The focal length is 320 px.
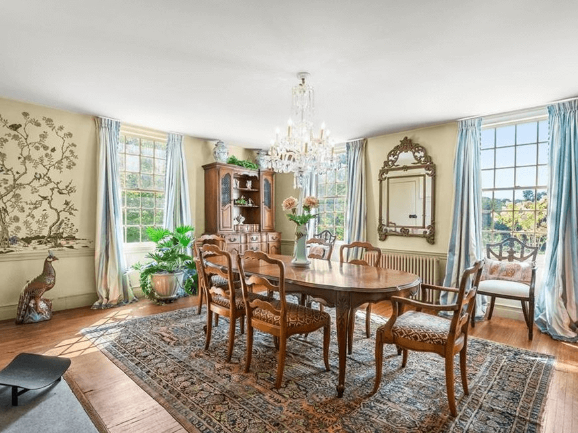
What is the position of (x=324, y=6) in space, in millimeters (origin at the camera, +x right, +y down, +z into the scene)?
(222, -1347, 2060)

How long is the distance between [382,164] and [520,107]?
6.18 feet

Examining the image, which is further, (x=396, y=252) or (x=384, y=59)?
(x=396, y=252)

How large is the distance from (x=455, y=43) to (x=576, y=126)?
2.29 meters

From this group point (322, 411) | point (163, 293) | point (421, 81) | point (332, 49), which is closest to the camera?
point (322, 411)

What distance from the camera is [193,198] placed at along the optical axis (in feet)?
18.2

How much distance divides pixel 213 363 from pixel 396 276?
1720 millimetres

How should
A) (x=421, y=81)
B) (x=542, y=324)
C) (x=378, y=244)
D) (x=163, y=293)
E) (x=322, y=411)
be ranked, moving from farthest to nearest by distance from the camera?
(x=378, y=244) > (x=163, y=293) > (x=542, y=324) > (x=421, y=81) > (x=322, y=411)

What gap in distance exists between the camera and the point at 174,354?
9.47ft

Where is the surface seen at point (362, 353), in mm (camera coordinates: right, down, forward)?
(685, 1275, 3014)

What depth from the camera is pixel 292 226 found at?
646 centimetres

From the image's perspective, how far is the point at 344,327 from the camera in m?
2.32

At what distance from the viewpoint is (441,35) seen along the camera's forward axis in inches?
93.6

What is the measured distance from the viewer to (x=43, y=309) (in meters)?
3.75

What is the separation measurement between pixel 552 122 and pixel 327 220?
3457mm

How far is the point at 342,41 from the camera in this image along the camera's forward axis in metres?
2.45

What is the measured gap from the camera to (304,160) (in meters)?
3.32

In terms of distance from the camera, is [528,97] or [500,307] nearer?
[528,97]

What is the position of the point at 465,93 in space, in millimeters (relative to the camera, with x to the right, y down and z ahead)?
(1901, -1323, 3525)

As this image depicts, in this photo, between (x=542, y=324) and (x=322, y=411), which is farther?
(x=542, y=324)

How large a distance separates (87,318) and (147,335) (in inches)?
44.8

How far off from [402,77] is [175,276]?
380 cm

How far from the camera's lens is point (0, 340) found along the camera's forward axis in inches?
124
